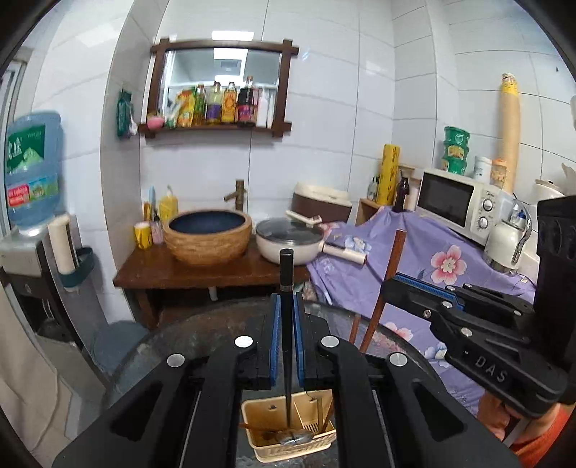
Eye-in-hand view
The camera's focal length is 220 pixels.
Is it more than 5 cm from the camera to the black chopstick located at (287, 274)?
[A] No [B] Yes
Answer: B
How long would a straight line from the microwave located at (457, 205) to the lidded pot located at (288, 241) be?
[A] 75.7 cm [B] 151.2 cm
Answer: A
Can you tell me which is farther away, the cream utensil basket located at (252, 421) or the lidded pot located at (288, 241)?
[A] the lidded pot [B] the cream utensil basket
Answer: A
what is distance of the spot at (179, 260) to the camera
[A] 18.8 cm [B] 38.5 cm [C] 78.9 cm
Answer: C
Distance of the microwave located at (457, 205) from the lens?
[A] 109.5 cm [B] 74.4 cm [C] 161.3 cm
Answer: B
